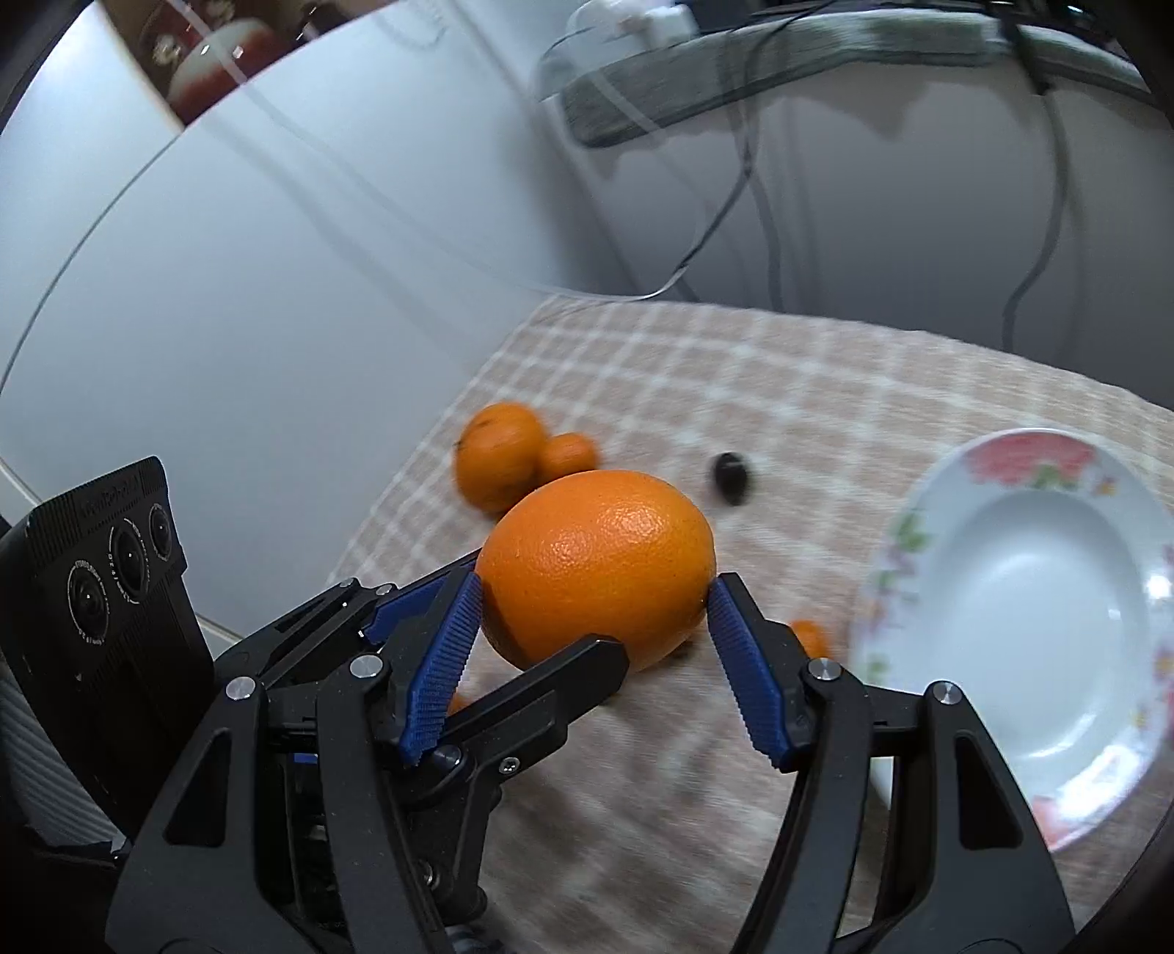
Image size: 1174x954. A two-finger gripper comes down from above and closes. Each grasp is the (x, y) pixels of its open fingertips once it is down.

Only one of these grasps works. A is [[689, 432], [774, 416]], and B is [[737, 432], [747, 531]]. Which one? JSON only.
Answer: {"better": "B", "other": "misses"}

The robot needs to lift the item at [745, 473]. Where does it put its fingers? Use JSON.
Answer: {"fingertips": [[698, 494], [768, 465]]}

